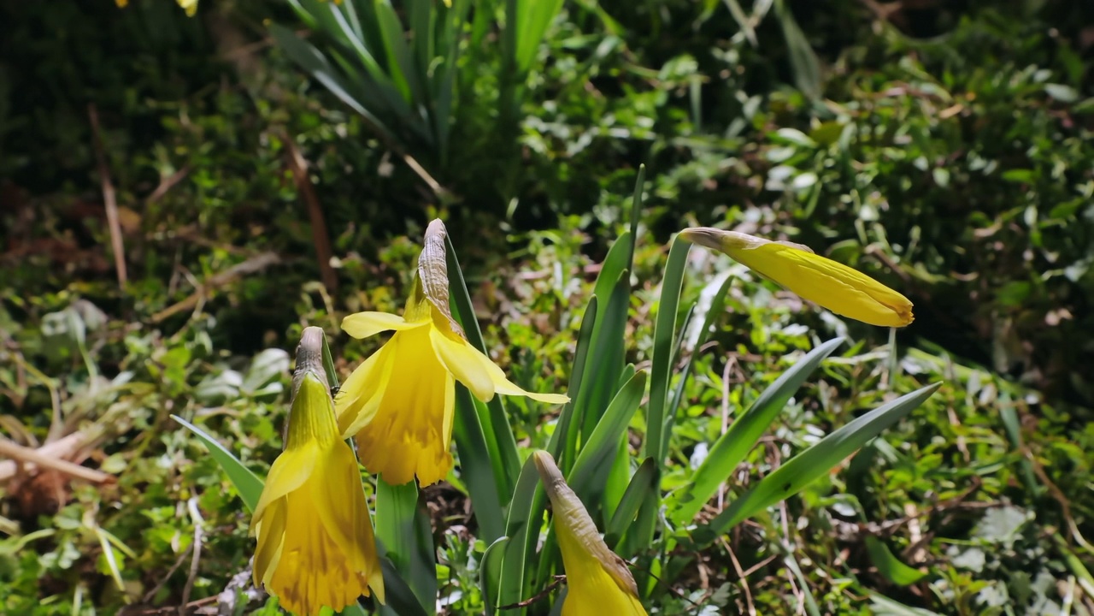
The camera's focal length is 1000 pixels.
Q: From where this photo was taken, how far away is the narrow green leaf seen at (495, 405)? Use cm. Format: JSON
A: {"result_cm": 24.8}
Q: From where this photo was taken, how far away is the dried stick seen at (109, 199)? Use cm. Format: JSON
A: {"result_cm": 42.3}
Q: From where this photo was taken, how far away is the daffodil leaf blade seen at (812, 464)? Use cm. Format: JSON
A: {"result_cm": 24.3}
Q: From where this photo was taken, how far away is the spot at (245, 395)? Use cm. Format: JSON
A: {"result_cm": 33.8}
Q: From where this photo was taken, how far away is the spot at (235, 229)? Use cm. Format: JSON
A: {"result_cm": 41.6}
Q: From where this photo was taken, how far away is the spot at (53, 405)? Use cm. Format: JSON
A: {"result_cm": 35.2}
